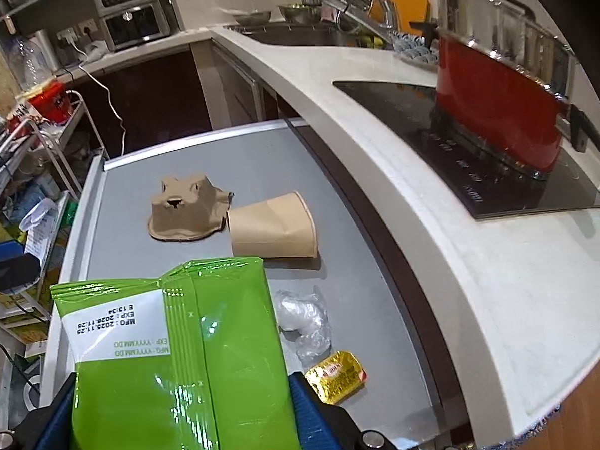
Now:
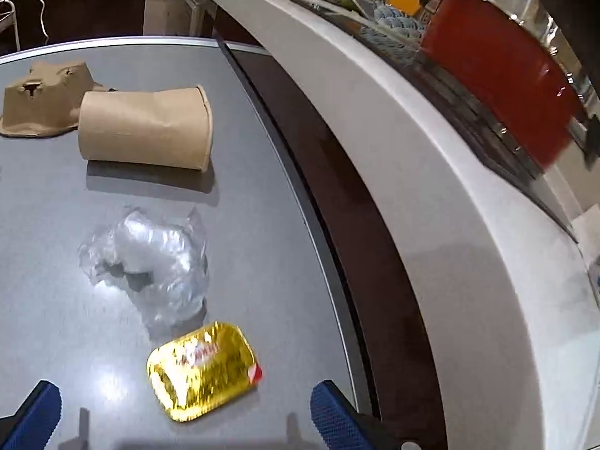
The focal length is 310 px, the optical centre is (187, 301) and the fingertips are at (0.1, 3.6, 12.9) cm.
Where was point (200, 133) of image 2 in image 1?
[309, 235]
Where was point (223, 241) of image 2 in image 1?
[335, 301]
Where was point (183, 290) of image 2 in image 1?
[320, 336]
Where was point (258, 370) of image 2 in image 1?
[364, 374]
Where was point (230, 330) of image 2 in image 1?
[346, 354]
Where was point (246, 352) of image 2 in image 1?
[356, 365]
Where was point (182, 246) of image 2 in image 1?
[315, 312]
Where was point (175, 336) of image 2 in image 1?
[317, 362]
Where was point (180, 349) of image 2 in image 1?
[321, 369]
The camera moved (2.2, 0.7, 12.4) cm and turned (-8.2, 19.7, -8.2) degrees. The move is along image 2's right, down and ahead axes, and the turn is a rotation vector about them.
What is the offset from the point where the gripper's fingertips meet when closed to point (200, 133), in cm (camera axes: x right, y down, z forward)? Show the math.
Same point in image 1: (309, 235)
Lens distortion: too large to triangulate
Estimated depth ≈ 16.7 cm
Right of the camera ≈ 0.8 cm
Down from the camera ≈ -10.2 cm
Offset = (right, down, depth) − fingertips = (0.8, -10.2, 16.7) − (0.1, 3.6, 12.9) = (0.7, -13.8, 3.8) cm
Is that point where the fingertips would close? no
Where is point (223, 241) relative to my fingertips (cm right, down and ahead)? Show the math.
Same point in image 1: (335, 301)
Lens distortion: too large to triangulate
Estimated depth ≈ 18.6 cm
Right of the camera = (x − centre x) × depth ÷ focal length = (223 − 187) × 18.6 ÷ 310 = 2.2 cm
Down from the camera = (y − centre y) × depth ÷ focal length = (241 − 301) × 18.6 ÷ 310 = -3.6 cm
Offset = (right, down, depth) − fingertips = (2.2, -3.6, 18.6) − (0.1, 3.6, 12.9) = (2.1, -7.2, 5.7) cm
Is that point where the fingertips would close? no
